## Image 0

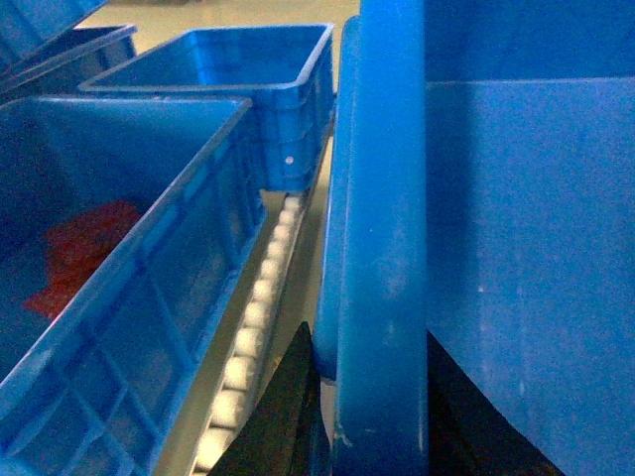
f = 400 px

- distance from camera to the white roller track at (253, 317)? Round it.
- around 17 in
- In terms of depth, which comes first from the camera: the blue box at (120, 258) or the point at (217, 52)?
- the blue box at (120, 258)
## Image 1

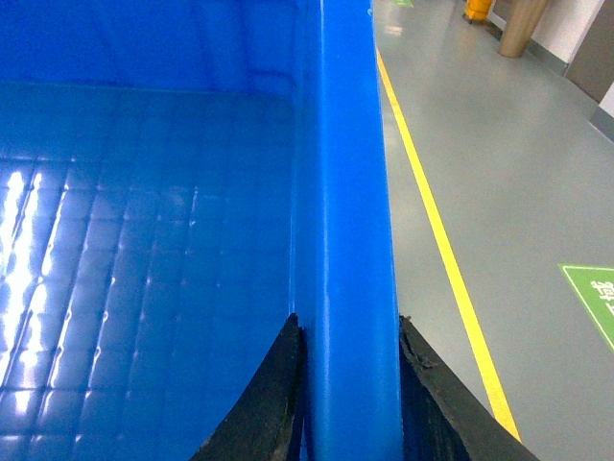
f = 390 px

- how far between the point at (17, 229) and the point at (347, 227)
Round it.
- around 10 in
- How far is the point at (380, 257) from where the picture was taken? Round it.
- around 3 in
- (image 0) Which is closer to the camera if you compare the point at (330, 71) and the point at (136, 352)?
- the point at (136, 352)
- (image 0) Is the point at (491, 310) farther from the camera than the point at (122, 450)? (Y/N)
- N
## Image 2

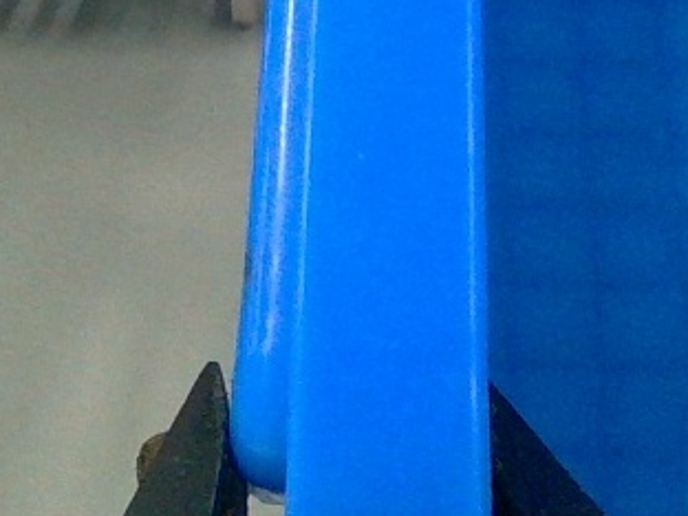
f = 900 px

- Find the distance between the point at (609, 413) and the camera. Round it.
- around 9 in
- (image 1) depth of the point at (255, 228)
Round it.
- around 10 in
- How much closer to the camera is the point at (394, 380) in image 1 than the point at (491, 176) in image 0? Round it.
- 7 in
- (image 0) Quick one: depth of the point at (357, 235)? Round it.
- around 3 in
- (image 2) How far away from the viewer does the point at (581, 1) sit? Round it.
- around 10 in
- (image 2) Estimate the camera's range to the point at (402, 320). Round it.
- around 3 in
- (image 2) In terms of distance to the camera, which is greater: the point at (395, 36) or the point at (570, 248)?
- the point at (570, 248)
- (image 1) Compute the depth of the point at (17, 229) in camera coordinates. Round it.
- around 9 in
